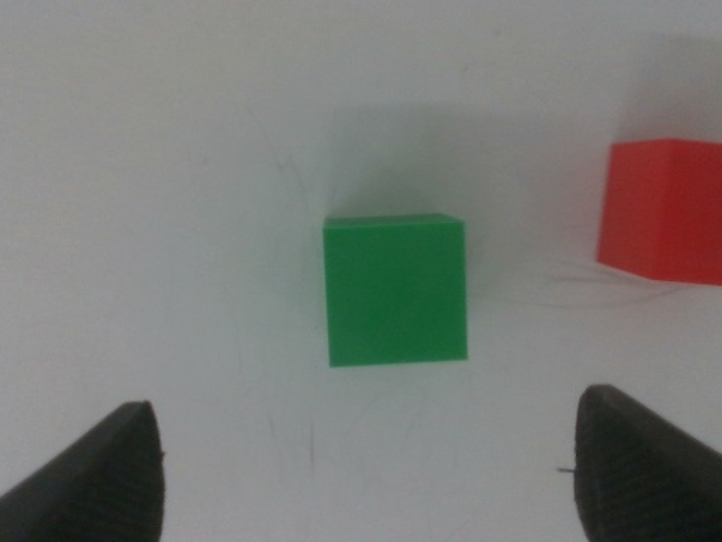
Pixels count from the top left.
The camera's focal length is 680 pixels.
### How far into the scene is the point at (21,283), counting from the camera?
27.2 cm

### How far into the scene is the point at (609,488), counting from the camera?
10.5 cm

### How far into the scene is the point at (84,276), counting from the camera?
27.3 cm

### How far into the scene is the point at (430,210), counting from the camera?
27.7 cm

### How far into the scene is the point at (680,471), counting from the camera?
8.6 cm

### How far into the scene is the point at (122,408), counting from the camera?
10.9 cm

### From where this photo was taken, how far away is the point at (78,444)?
9.9 cm

